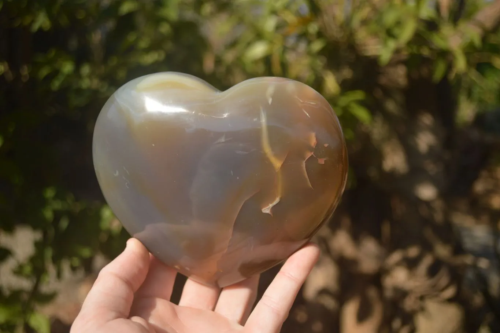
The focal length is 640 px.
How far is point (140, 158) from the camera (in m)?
0.308
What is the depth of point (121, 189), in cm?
31.8
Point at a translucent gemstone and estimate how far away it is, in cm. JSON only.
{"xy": [219, 170], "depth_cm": 30.5}
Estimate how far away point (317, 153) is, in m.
0.306
